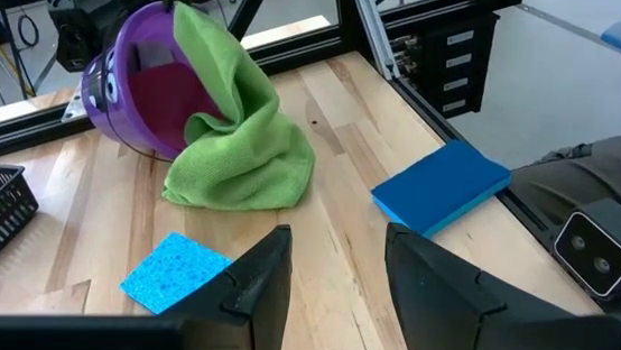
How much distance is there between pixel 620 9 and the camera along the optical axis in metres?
2.093

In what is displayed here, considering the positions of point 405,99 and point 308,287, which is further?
point 405,99

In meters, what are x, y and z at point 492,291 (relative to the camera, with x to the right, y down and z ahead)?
(0.033, 0.021, 0.066)

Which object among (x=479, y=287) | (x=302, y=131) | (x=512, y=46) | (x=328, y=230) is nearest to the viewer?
(x=479, y=287)

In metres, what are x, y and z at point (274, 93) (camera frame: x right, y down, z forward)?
(-0.035, -0.077, 0.344)

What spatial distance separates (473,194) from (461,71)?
0.390m

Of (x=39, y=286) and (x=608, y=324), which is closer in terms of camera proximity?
(x=608, y=324)

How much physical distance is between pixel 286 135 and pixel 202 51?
10.8 cm

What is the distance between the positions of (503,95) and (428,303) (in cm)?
190.4

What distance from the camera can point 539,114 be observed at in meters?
1.571

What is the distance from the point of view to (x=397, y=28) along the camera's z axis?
22.06 inches

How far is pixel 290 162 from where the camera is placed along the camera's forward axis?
1.194 feet

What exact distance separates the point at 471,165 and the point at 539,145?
1.362m

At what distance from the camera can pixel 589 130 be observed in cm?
145.7

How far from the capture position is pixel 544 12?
2198 millimetres

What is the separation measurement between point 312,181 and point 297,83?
202 millimetres

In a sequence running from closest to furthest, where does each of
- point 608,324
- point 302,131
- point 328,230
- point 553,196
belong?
point 608,324 < point 328,230 < point 302,131 < point 553,196

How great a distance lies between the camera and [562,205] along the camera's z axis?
527mm

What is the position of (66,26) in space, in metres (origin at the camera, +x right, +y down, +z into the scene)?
(-0.291, -0.177, 0.426)

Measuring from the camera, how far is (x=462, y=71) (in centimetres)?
62.1

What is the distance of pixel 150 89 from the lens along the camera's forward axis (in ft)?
1.256

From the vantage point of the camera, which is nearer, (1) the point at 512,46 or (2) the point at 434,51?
(2) the point at 434,51

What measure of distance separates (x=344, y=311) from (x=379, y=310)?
2.5 centimetres
